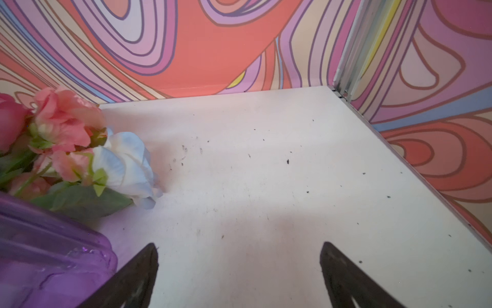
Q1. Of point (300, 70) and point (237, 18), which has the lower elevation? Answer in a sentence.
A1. The one that's lower is point (300, 70).

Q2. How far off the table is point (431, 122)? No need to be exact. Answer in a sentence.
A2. Relative to the table, the height of point (431, 122) is 2 cm.

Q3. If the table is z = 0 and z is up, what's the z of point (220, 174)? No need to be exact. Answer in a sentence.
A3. Relative to the table, the height of point (220, 174) is 0 cm.

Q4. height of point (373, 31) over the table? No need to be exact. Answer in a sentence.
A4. Point (373, 31) is 9 cm above the table.

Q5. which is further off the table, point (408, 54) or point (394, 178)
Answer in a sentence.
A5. The one that's higher is point (408, 54).

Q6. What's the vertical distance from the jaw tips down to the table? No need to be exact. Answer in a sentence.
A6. The fingertips are 8 cm off the table.

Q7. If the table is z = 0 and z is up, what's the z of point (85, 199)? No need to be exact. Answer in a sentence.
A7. Measured up from the table, point (85, 199) is at 4 cm.

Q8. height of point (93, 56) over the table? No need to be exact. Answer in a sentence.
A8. Point (93, 56) is 8 cm above the table.

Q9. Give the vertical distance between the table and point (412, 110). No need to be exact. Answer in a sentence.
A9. Relative to the table, the height of point (412, 110) is 2 cm.

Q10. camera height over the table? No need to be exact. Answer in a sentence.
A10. The lens's height over the table is 18 cm.

